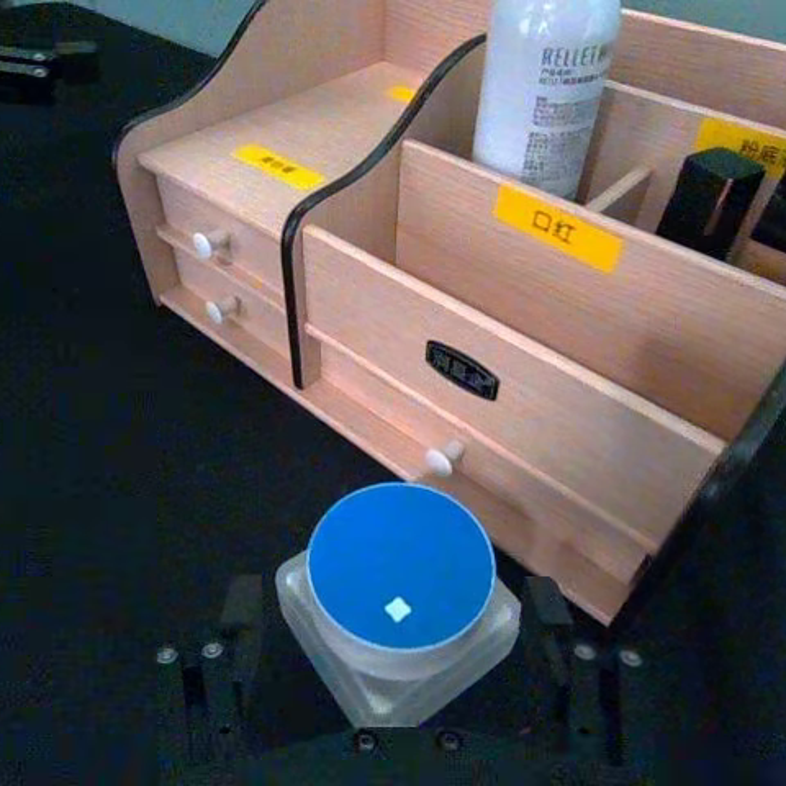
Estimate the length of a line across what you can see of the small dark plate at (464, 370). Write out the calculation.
Real span ≈ 3.0 cm
Edge pixels: (426, 346), (497, 393)
Span in the image = sqrt((497 - 426)^2 + (393 - 346)^2) = 85 px
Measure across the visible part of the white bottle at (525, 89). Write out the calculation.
Real span ≈ 4.3 cm
Edge pixels: (482, 84), (600, 100)
Span in the image = sqrt((600 - 482)^2 + (100 - 84)^2) = 119 px
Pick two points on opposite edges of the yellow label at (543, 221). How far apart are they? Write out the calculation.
Real span ≈ 4.9 cm
Edge pixels: (497, 198), (617, 258)
Span in the image = sqrt((617 - 497)^2 + (258 - 198)^2) = 134 px
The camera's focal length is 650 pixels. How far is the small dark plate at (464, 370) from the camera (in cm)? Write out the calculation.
Depth = focal length * real span / span in the image = 650 * 3.0 / 85 = 22.9 cm
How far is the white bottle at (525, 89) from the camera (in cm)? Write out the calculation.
Depth = focal length * real span / span in the image = 650 * 4.3 / 119 = 23.5 cm
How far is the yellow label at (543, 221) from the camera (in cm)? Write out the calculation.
Depth = focal length * real span / span in the image = 650 * 4.9 / 134 = 23.8 cm
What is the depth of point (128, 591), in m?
0.236
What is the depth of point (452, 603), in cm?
17.4
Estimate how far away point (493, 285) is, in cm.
26.5
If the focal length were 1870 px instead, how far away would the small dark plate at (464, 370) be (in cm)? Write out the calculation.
Depth = focal length * real span / span in the image = 1870 * 3.0 / 85 = 66.0 cm
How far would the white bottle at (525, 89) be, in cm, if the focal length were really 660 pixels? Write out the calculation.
Depth = focal length * real span / span in the image = 660 * 4.3 / 119 = 23.8 cm
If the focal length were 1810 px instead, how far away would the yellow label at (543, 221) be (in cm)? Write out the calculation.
Depth = focal length * real span / span in the image = 1810 * 4.9 / 134 = 66.2 cm
